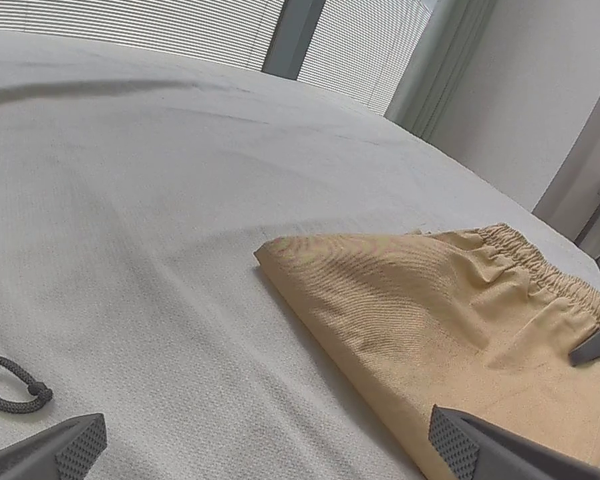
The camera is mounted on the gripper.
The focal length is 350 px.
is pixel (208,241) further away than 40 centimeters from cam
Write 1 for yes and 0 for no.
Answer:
0
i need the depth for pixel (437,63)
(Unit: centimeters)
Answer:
Looks like 169.7 centimeters.
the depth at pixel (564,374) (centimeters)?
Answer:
Pixel (564,374) sits about 23.1 centimeters away.
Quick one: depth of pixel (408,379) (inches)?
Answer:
Depth: 7.3 inches.
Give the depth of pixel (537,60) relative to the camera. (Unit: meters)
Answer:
Somewhere near 1.576 meters.
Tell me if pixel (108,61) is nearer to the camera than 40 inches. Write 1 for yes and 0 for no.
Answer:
1
